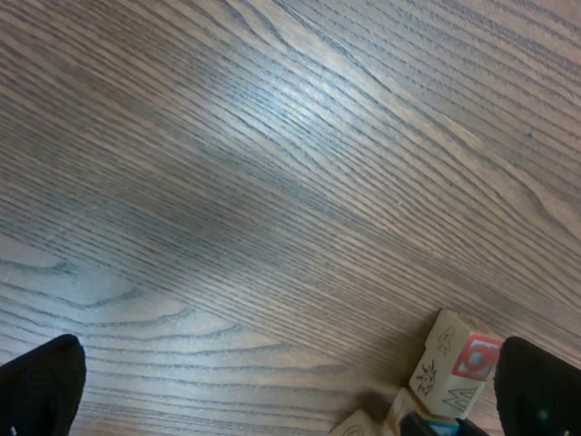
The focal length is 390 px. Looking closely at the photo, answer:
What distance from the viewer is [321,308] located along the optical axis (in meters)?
0.243

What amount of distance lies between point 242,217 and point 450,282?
0.478 ft

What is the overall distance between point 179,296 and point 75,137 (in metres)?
0.098

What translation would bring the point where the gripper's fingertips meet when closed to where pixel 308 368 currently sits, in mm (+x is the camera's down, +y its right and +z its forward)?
(64, 14, 159)

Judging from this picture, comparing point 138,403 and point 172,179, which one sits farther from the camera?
point 138,403

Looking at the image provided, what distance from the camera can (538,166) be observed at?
24.9cm

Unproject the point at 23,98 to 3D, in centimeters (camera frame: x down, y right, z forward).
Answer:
(-5.4, -12.2, 17.6)

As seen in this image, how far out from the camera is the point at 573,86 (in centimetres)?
23.8

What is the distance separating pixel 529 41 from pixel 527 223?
112 mm

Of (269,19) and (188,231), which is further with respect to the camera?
(188,231)

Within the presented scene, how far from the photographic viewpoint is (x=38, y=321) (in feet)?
0.676

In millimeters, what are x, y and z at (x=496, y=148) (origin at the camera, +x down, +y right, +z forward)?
(-42, 125, 239)

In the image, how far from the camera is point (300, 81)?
20.2cm

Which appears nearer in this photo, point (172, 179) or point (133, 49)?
point (133, 49)

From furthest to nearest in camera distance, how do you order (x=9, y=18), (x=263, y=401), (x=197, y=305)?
(x=263, y=401)
(x=197, y=305)
(x=9, y=18)

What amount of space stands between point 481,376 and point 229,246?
179 mm

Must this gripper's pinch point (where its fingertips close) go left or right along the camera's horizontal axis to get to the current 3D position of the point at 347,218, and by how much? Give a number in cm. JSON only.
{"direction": "right", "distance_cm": 3.6}

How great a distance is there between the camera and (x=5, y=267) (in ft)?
0.638

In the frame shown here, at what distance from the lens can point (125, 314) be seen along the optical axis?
216mm

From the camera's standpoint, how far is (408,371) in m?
0.274

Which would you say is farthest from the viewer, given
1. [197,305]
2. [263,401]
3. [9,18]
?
[263,401]

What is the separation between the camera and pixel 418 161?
0.753ft

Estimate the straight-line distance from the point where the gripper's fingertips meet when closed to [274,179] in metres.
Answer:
0.130

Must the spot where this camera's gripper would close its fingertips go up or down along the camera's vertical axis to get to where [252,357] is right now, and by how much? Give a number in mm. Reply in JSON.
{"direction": "down", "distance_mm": 52}

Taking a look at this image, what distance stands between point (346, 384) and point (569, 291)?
0.580 ft

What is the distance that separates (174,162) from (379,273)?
138mm

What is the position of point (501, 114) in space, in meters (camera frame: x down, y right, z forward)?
(-0.061, 0.125, 0.233)
